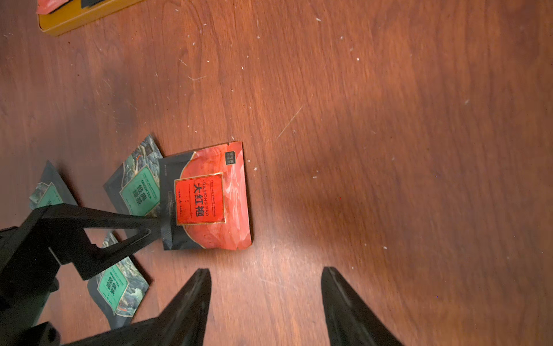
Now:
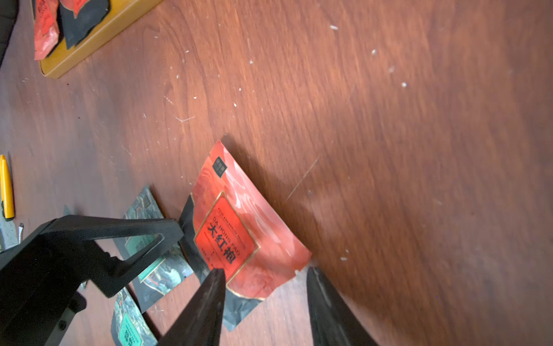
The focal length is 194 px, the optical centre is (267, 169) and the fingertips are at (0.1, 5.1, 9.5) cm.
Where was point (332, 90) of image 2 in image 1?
[315, 61]
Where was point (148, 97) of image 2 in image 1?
[162, 59]
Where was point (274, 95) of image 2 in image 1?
[273, 61]
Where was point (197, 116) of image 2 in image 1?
[208, 75]
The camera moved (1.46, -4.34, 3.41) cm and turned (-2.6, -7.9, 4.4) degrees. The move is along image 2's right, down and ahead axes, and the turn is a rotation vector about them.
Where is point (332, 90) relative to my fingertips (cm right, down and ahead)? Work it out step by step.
In image 1: (315, 61)
Lens distortion: small, but non-square pixels can throw off triangulation
Depth ≈ 8.8 cm
Right of the camera ≈ 3.0 cm
Down from the camera ≈ -3.3 cm
From the fingertips = (right, down, depth) − fingertips = (3.0, -3.3, 8.8) − (0.1, 5.1, 9.5) = (2.9, -8.4, -0.7) cm
If I closed now, would that point be between the fingertips? no
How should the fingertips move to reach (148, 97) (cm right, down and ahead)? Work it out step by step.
In image 1: (162, 59)
Lens distortion: small
Without the rotation = (162, 59) rotated by (2.6, 7.9, -4.4) degrees = (184, 62)
Parallax in x = 184 − 148 = 36 px
Pixels from centre = 184 − 267 = -83 px
Depth = (focal length × move right − pixels from centre × move ahead) / parallax = (194 × 1.46 − (-83) × 3.41) / 36 = (283.24 − (-283.03)) / 36 = 566.27 / 36 = 15.7 cm
Right of the camera ≈ -9.6 cm
Down from the camera ≈ -5.4 cm
From the fingertips = (right, down, depth) − fingertips = (-9.6, -5.4, 15.7) − (0.1, 5.1, 9.5) = (-9.7, -10.5, 6.2) cm
If I closed now, would that point be between the fingertips? no
